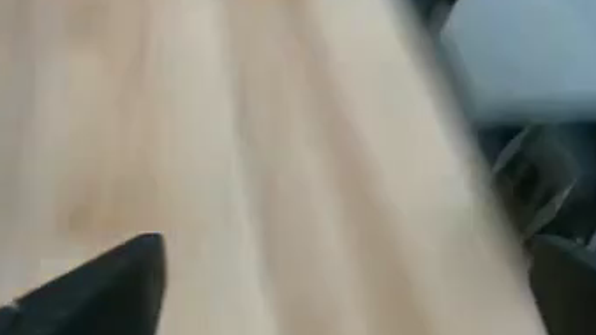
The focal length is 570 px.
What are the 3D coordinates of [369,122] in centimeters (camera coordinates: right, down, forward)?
(4.2, -2.7, 34.2)

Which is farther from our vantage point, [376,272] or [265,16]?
[265,16]

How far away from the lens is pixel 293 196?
0.29 meters

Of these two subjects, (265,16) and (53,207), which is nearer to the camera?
(53,207)

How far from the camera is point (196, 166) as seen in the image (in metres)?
0.29

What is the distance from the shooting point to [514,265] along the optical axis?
11.98 inches

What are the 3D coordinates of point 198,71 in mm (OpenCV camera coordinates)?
(-58, -56, 331)

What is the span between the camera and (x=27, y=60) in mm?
304

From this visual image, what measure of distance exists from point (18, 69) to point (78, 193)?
8.5cm

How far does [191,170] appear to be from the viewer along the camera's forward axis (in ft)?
0.94

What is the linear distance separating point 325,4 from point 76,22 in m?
0.17

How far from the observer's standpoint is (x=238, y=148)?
30.4 cm

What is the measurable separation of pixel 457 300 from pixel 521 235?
6.4 centimetres

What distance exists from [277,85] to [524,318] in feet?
0.61

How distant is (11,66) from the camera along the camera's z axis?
0.30m

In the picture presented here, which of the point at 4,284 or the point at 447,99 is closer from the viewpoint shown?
the point at 4,284

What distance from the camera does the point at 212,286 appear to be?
0.831ft

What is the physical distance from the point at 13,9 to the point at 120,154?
0.391 ft

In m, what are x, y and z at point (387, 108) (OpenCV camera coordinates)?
(0.055, -0.037, 0.353)

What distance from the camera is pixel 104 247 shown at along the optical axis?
0.824ft

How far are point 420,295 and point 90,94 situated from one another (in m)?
0.20
